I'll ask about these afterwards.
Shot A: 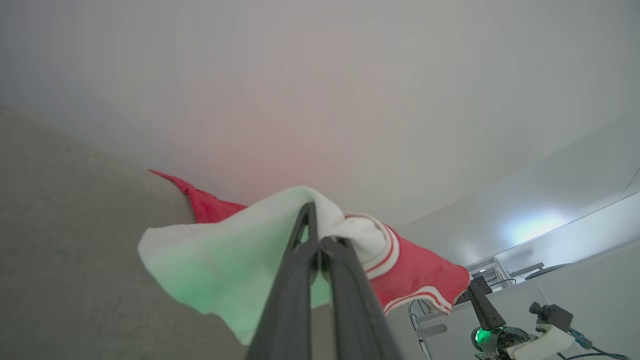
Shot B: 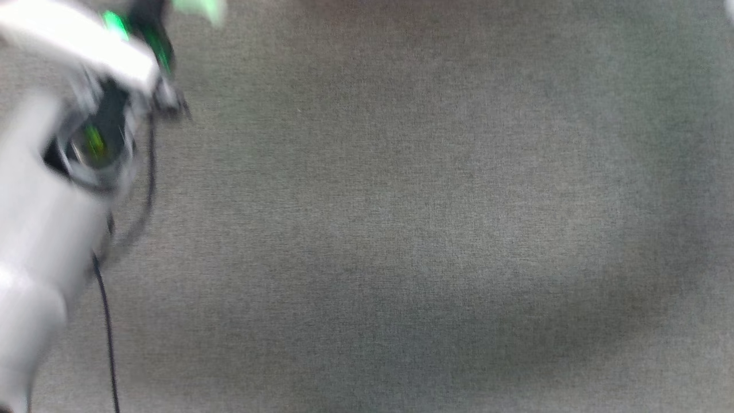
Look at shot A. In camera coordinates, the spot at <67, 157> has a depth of 17.9 centimetres.
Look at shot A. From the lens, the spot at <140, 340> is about 15.2 centimetres away.
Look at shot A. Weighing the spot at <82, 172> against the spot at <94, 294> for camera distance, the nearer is the spot at <94, 294>.
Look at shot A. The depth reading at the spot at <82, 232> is 16.0 centimetres.
